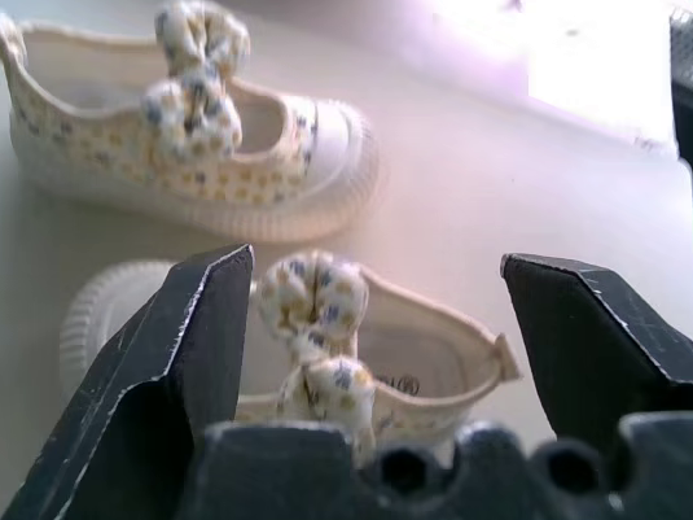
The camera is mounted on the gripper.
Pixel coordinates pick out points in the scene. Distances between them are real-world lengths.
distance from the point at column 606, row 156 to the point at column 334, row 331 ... 11.6 inches
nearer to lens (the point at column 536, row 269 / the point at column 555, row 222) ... the point at column 536, row 269
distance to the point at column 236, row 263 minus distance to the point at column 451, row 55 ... -11.0 inches
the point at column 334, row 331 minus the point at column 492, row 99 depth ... -7.8 inches
